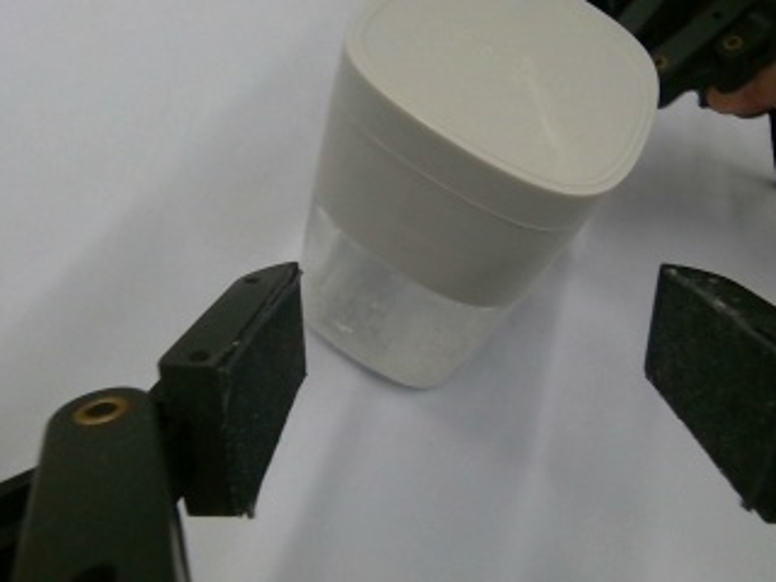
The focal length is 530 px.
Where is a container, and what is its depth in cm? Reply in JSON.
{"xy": [493, 90], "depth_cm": 12.7}
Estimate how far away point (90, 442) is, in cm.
6.2
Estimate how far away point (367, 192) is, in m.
0.129
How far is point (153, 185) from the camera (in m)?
0.214
